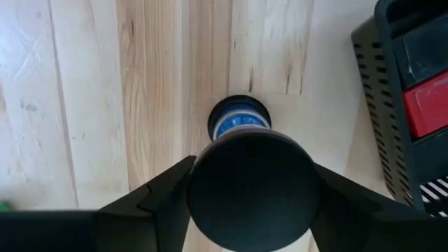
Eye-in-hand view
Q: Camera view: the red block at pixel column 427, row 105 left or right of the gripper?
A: right
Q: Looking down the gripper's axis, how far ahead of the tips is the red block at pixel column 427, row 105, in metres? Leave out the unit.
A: 0.050
